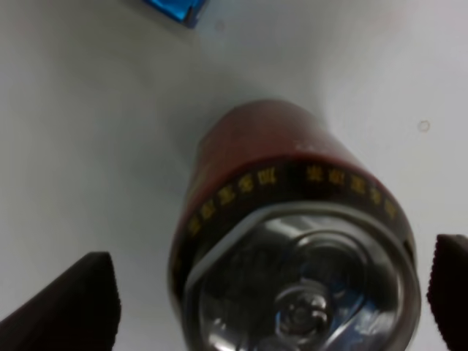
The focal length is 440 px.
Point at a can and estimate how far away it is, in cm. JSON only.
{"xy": [292, 242], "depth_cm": 9.5}
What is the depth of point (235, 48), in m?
0.19
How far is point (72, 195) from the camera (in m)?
0.21
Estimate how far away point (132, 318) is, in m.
0.23
